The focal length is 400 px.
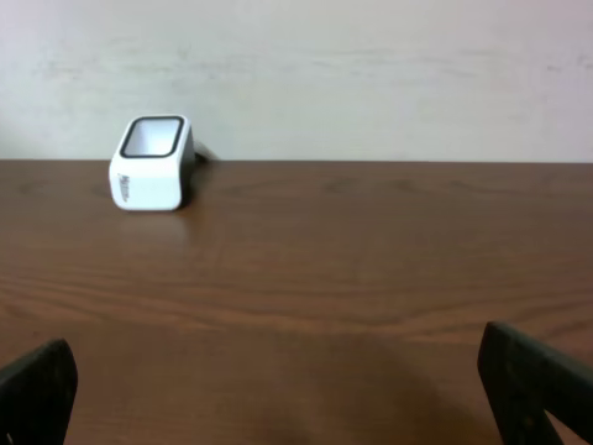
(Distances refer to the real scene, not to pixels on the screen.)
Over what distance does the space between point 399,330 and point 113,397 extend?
21.9 cm

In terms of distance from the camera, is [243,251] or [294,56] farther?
[294,56]

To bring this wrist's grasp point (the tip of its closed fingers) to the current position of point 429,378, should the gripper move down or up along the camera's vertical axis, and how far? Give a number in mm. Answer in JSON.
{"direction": "down", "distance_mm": 75}

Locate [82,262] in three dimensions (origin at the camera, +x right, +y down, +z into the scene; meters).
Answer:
(-0.223, 0.042, 0.400)

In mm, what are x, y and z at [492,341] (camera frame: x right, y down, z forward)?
(44, 27, 93)

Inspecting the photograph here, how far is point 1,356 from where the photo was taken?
0.973 ft

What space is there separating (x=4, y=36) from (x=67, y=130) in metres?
0.150

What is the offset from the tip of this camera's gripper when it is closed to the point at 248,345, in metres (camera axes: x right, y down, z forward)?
(-0.030, 0.061, 0.216)

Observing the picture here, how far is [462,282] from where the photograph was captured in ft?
1.227

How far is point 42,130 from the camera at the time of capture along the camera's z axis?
24.15 inches

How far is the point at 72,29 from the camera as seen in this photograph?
0.532m

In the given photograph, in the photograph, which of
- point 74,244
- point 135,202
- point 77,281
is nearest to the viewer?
point 77,281

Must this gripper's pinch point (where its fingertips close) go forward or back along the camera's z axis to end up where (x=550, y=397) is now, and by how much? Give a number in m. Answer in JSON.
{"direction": "back", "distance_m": 0.019}

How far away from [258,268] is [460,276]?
189 millimetres

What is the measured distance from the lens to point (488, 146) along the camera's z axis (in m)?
0.595

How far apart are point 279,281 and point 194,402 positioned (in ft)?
0.455

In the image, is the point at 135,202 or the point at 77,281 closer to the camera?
the point at 77,281

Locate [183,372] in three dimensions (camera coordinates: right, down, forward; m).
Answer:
(-0.083, 0.110, 0.288)

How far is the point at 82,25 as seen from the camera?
20.83 inches

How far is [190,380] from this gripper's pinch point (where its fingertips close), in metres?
0.215

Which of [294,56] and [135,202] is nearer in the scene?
[135,202]

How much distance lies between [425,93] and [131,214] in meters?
0.422

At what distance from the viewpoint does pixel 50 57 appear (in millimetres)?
554

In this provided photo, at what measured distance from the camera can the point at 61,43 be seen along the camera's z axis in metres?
0.543

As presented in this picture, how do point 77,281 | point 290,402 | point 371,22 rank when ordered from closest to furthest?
point 290,402 → point 77,281 → point 371,22

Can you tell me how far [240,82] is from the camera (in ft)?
1.841

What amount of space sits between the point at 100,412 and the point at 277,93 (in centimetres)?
45.0
